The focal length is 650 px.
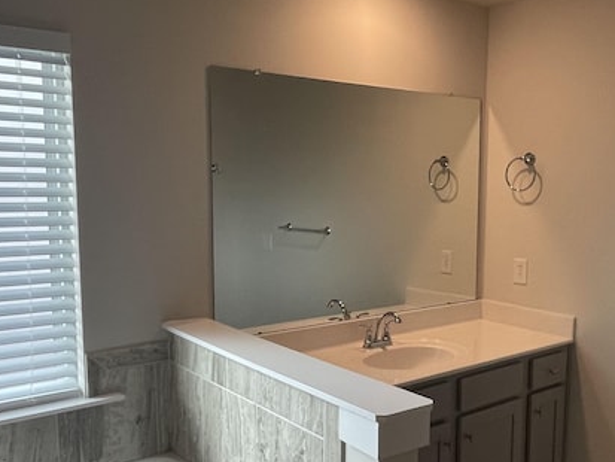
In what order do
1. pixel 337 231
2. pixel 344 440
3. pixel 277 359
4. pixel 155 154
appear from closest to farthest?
pixel 344 440 < pixel 277 359 < pixel 155 154 < pixel 337 231

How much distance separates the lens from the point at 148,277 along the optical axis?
7.50 ft

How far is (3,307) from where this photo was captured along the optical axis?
6.72 ft

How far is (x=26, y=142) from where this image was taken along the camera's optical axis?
206 centimetres

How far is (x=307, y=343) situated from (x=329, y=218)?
1.75 feet

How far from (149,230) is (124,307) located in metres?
0.28

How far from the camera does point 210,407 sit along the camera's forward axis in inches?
84.0

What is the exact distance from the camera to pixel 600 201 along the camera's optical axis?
271 cm

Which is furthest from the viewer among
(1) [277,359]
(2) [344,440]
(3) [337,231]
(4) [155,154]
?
(3) [337,231]

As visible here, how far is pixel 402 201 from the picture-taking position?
304 centimetres

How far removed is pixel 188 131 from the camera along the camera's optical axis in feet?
7.71

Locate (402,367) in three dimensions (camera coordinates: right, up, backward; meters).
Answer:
(0.40, -0.58, -2.71)

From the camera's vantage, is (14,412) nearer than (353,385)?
No

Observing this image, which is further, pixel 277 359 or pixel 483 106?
pixel 483 106

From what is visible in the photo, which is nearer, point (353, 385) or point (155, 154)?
point (353, 385)

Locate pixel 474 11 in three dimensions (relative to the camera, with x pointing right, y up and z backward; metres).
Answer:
(0.80, 1.05, -3.11)

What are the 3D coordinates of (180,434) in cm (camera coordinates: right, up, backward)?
(-45, -72, -231)

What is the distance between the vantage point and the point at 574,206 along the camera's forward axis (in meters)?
2.81

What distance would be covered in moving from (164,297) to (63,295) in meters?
0.34

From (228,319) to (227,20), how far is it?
43.2 inches

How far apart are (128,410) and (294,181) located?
41.8 inches

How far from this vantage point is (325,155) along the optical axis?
2.74m

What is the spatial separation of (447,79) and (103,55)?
1.60 metres
